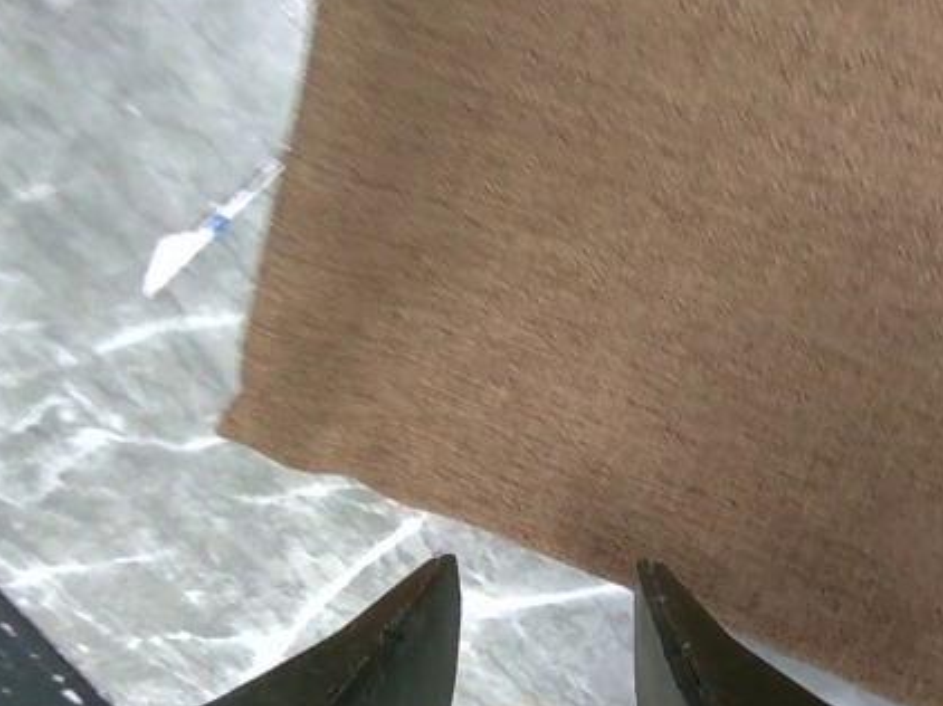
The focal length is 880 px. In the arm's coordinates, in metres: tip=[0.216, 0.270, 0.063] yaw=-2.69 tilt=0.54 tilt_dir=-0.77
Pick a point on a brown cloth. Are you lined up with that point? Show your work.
Brown cloth: at (816, 275)
Where the gripper would land: (592, 486)
Error right in the image ≈ 0.043 m
Error up in the image ≈ 0.046 m
Image right, in the arm's axes = (cos(yaw), sin(yaw)) = (cos(-2.69), sin(-2.69)) = (-0.900, -0.436)
Image up, in the arm's axes = (-sin(yaw), cos(yaw)) = (0.436, -0.900)
Move = error right × image right + error up × image up = 0.043 × (-0.900, -0.436) + 0.046 × (0.436, -0.900) = (-0.019, -0.060) m
New position = tip + move = (0.216, 0.270) + (-0.019, -0.060) = (0.197, 0.210) m
Length of the move = √((-0.019)² + (-0.060)²) = 0.063 m
Lined up (within 0.02 m)? 0.063 ≥ 0.02, so no
